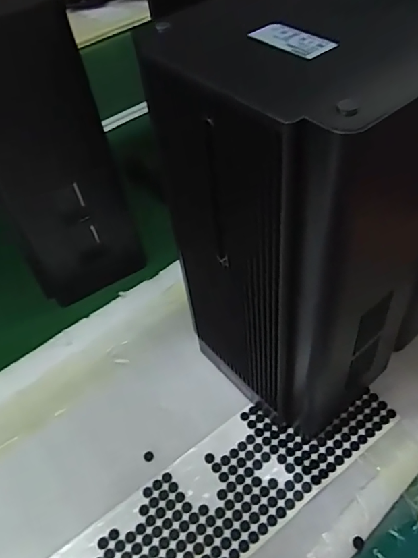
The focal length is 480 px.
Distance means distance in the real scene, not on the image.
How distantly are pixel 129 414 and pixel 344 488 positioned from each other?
0.231 metres

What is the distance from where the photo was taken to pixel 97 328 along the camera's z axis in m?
0.596

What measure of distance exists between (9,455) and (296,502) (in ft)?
0.948

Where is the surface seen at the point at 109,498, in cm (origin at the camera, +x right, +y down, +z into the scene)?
(-9.5, 20.9, 46.6)

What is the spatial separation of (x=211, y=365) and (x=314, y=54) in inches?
14.32

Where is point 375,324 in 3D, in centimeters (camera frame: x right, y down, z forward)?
(14.4, 3.9, 40.8)

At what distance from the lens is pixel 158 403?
531mm

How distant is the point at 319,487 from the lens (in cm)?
44.7

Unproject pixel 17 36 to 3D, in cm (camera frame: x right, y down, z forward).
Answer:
(-17.4, -22.0, 43.0)

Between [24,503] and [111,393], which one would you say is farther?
[111,393]

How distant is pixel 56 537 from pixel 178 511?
114 millimetres

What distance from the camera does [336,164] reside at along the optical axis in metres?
0.237

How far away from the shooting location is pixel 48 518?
459mm

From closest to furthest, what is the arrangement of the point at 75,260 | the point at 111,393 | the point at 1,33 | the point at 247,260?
the point at 247,260, the point at 1,33, the point at 111,393, the point at 75,260

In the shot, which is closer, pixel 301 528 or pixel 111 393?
pixel 301 528

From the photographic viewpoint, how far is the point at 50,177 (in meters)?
0.526

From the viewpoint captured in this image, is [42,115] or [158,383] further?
[158,383]

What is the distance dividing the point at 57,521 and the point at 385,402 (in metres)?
0.342

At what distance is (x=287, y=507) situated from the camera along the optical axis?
44.4cm

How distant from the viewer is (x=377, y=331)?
16.49 inches

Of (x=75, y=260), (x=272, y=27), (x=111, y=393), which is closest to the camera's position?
(x=272, y=27)

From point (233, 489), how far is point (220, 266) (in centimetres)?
22.3

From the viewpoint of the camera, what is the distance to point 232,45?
296mm
